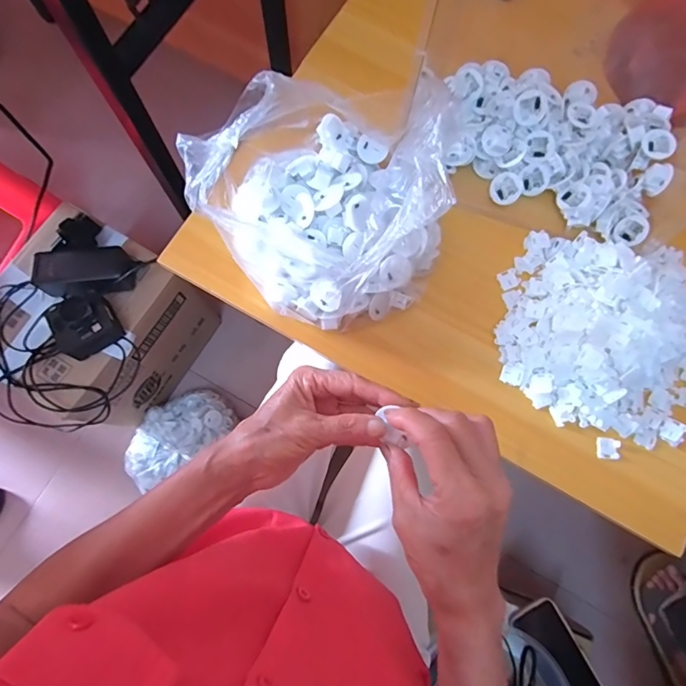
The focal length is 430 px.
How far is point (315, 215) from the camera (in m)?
0.319
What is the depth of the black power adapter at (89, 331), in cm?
63.1
